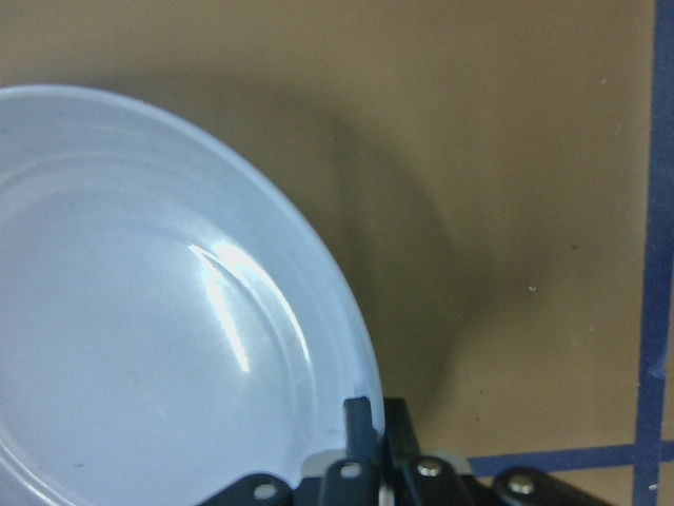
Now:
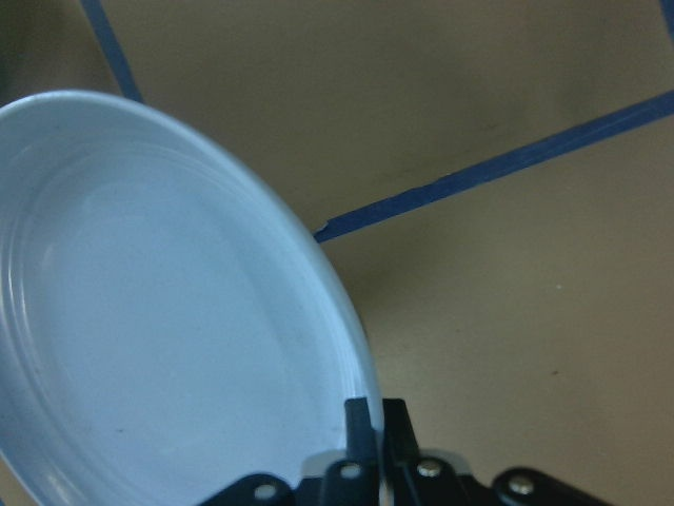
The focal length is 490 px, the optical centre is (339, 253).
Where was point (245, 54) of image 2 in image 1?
out of view
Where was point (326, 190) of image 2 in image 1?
out of view
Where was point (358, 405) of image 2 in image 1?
on the gripper
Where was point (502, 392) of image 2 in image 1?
out of view
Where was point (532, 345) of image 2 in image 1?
out of view
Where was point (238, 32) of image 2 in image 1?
out of view
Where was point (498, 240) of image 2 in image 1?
out of view
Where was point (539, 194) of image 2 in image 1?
out of view
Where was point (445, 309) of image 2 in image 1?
out of view
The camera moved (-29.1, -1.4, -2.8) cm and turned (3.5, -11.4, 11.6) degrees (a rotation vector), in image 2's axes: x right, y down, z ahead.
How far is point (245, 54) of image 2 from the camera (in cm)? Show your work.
Same point in image 1: out of view, so can't triangulate
Estimated depth ≈ 23.8 cm
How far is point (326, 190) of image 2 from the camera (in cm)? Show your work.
Same point in image 1: out of view, so can't triangulate
Estimated depth ≈ 24.8 cm
